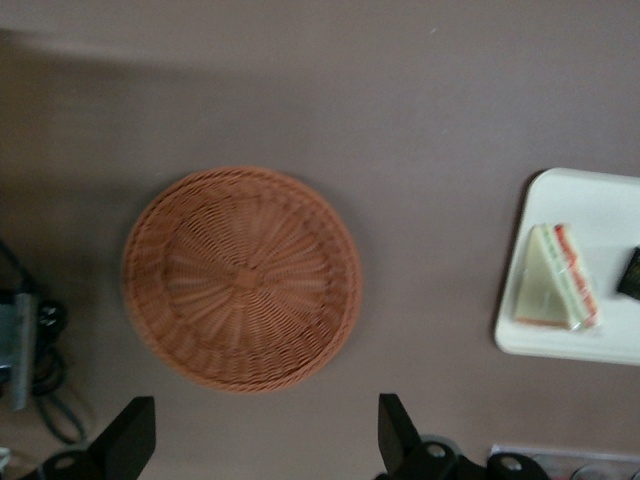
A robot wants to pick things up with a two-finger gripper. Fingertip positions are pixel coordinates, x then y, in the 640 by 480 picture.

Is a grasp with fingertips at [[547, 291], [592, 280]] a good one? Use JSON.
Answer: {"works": true}

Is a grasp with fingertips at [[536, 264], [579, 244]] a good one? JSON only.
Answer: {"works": false, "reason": "slips"}

